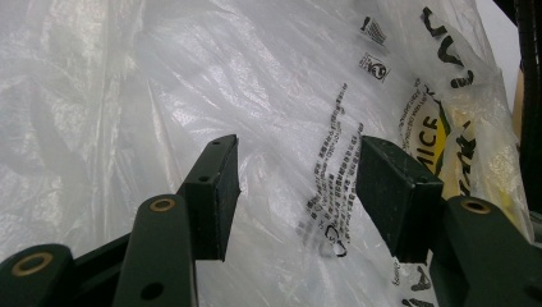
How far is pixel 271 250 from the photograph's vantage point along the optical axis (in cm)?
12.1

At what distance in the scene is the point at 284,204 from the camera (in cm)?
13.2

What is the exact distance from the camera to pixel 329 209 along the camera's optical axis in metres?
0.14

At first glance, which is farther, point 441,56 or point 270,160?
point 441,56

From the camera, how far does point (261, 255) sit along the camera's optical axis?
118 millimetres

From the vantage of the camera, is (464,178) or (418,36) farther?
(418,36)

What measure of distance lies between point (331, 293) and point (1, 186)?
12.8cm

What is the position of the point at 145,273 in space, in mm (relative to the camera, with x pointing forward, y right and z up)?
(49, -22, -21)

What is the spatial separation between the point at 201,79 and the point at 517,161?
16.5 centimetres

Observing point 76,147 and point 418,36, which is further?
point 418,36

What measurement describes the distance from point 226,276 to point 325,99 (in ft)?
0.36

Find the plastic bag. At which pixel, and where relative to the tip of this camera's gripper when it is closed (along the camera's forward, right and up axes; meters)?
[281,115], offset (0.037, -0.004, 0.022)

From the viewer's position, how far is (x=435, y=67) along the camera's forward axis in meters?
0.19

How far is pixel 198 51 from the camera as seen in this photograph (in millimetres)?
142

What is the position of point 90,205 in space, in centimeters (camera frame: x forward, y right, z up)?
(10.0, -6.6, -1.9)

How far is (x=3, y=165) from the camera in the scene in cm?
9.1

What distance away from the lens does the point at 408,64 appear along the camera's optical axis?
20.9cm

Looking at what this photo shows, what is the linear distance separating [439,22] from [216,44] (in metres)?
0.15
